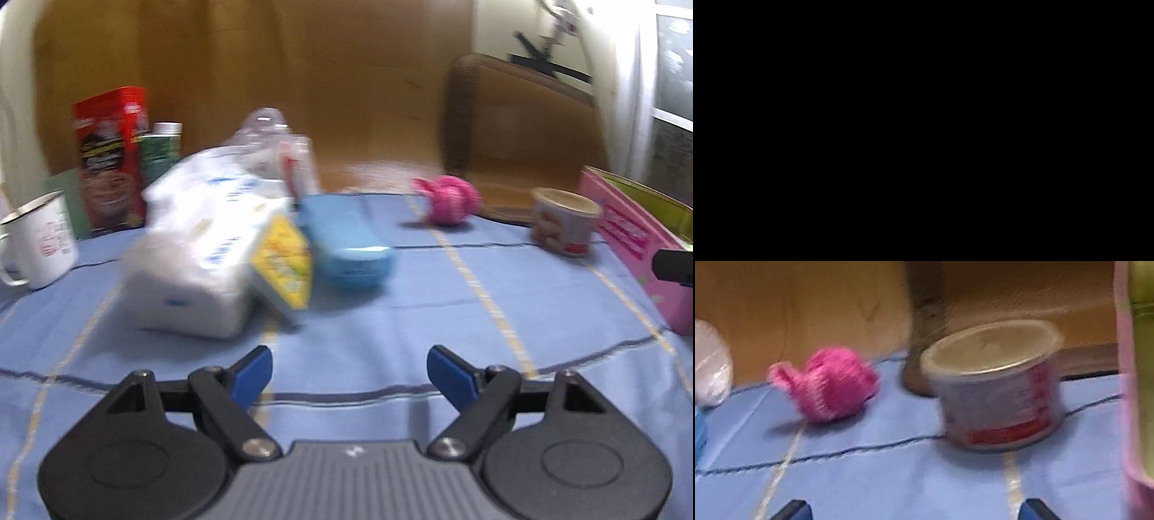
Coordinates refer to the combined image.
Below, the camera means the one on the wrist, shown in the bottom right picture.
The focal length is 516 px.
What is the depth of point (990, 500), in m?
0.27
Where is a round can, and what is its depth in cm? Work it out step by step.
Position in the image: (998, 387)
Opposite edges: (933, 394), (1059, 378)
Apparent size = √((1059 − 933)² + (394 − 378)²) = 127 px
Actual size ≈ 7.7 cm
Depth = focal length × actual size / apparent size = 516 × 7.7 / 127 = 31.3 cm
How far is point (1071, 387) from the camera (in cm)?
34.9
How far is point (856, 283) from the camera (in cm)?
55.3
